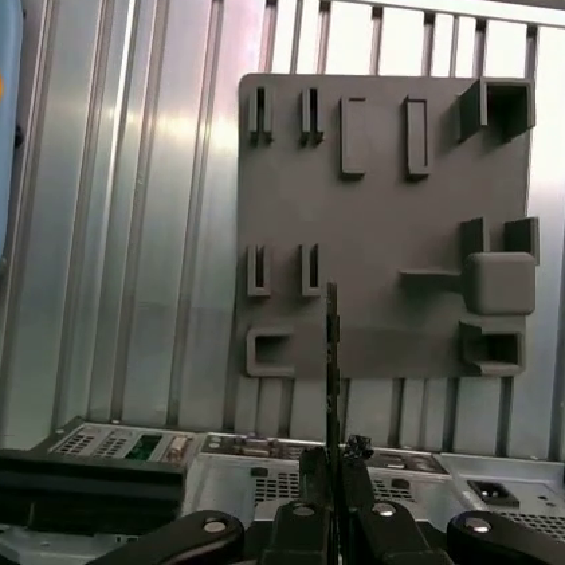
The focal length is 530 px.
From this photo, how wide is the grey plastic tray? Approximately 20.1 centimetres
Report the depth value at the grey plastic tray. Approximately 38.1 centimetres
